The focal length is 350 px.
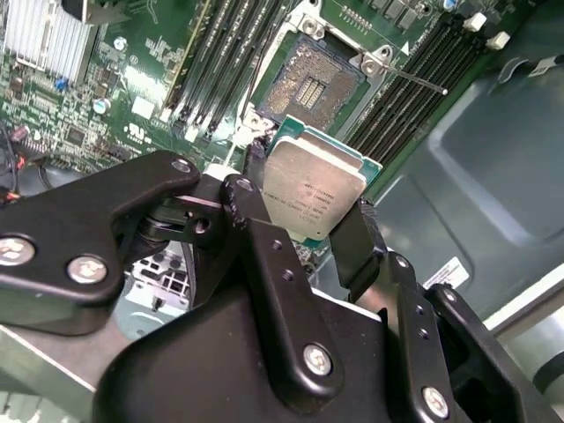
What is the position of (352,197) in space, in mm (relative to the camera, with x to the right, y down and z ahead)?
(31, -5, 148)

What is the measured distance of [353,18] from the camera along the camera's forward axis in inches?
8.40

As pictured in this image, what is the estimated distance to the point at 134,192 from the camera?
0.280 ft

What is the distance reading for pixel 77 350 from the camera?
0.190 feet

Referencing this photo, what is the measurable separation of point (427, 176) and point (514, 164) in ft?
0.197

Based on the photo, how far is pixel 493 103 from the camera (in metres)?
0.217

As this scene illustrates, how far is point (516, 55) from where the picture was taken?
0.212 meters

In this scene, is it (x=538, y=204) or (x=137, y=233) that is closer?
(x=137, y=233)

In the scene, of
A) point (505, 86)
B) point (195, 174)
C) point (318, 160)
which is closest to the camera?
point (195, 174)

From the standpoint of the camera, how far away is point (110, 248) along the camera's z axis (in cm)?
6.8

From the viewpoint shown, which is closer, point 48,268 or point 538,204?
point 48,268

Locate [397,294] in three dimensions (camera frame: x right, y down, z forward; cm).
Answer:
(3.3, 2.4, 9.9)

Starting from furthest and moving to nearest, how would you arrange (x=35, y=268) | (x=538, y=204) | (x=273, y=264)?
(x=538, y=204) → (x=273, y=264) → (x=35, y=268)

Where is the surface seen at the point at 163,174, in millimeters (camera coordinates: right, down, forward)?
(-33, -10, 98)

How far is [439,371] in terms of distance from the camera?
0.077 metres

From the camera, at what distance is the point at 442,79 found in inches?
9.14

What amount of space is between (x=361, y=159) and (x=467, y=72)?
5.62 inches

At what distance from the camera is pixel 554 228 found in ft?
0.481

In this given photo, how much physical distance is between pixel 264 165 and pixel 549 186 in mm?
131

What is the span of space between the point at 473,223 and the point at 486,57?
117mm

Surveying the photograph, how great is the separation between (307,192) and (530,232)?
103mm

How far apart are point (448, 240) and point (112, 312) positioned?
18.2 cm

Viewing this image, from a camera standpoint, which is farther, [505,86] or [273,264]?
[505,86]
